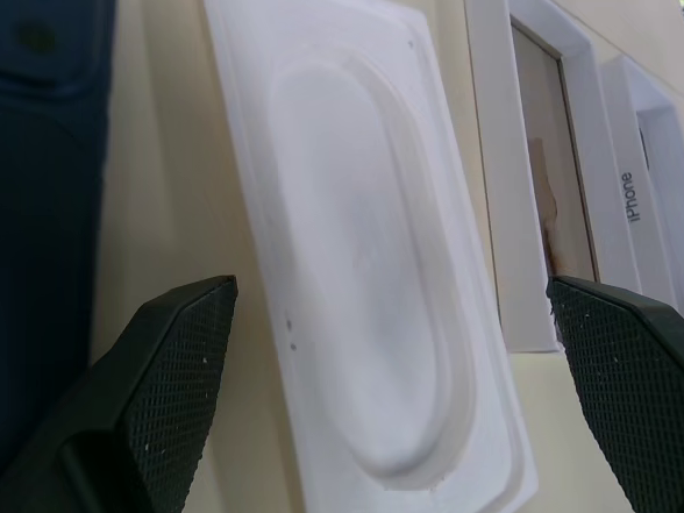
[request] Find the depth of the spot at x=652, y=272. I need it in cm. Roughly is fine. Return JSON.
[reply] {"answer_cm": 25}
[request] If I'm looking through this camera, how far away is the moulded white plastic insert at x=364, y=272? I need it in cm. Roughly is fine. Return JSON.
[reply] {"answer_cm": 13}
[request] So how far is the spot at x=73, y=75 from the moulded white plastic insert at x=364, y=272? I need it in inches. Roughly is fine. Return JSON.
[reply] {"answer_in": 3}
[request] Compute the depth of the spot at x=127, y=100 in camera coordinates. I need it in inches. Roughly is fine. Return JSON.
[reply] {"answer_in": 4}
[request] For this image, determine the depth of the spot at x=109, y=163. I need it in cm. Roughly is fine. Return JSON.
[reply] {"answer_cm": 10}
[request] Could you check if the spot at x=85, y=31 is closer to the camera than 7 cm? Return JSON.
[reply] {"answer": false}
